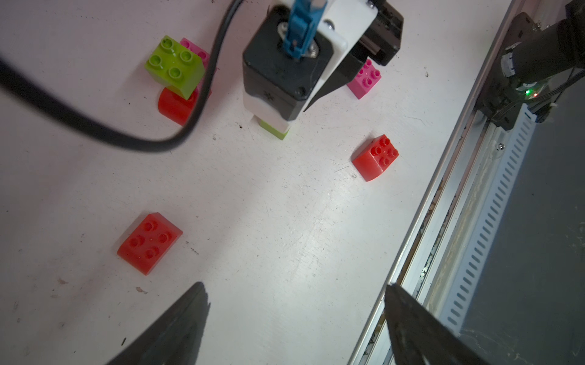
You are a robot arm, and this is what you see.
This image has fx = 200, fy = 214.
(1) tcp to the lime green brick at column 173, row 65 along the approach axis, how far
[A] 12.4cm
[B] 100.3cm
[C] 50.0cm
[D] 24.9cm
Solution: A
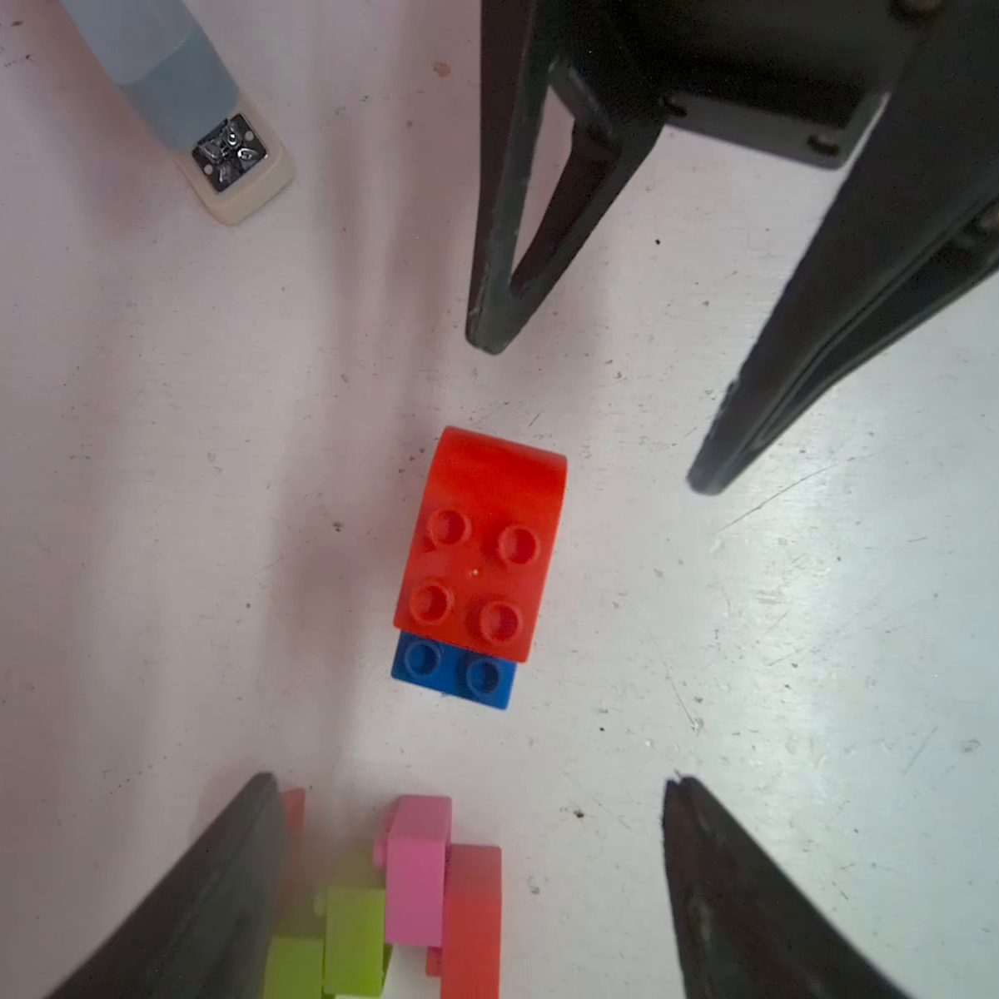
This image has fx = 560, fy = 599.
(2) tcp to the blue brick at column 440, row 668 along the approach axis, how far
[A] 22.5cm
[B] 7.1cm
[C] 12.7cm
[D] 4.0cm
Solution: D
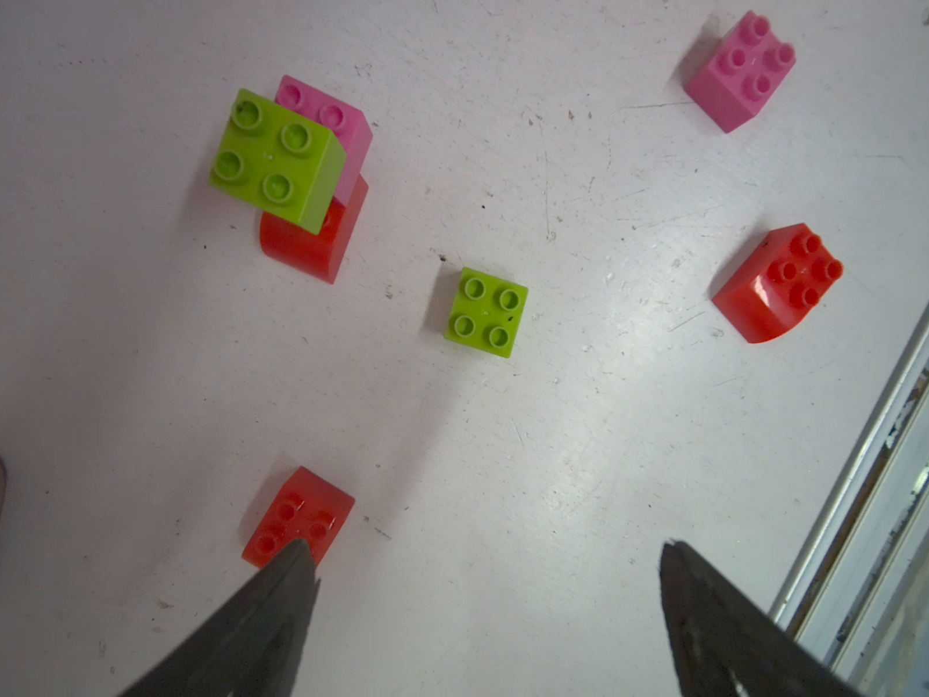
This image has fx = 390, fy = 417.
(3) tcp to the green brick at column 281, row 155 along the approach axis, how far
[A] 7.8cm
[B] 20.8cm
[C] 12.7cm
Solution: A
